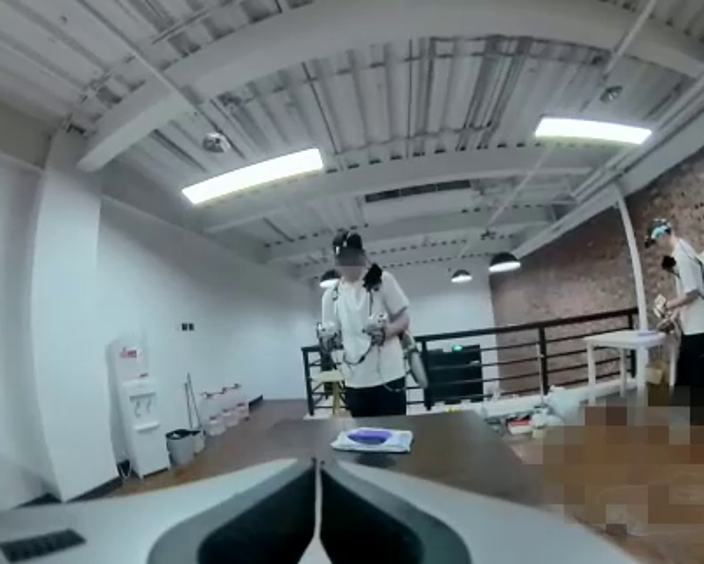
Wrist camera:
the spot at column 198, row 417 rearward offset from the spot at column 147, row 119: 1.20 m
depth difference (the spot at column 188, row 414 farther than the spot at column 361, row 267): 1.07 m
straight-line distance the spot at column 147, row 119 to the spot at column 188, row 414: 2.96 m
the spot at column 470, row 228 vs the spot at column 154, row 146 depth delta: 2.54 m
estimated depth of the spot at column 447, row 225: 4.59 m
Euclidean distance the spot at column 470, row 228 to the spot at column 198, row 417: 5.05 m
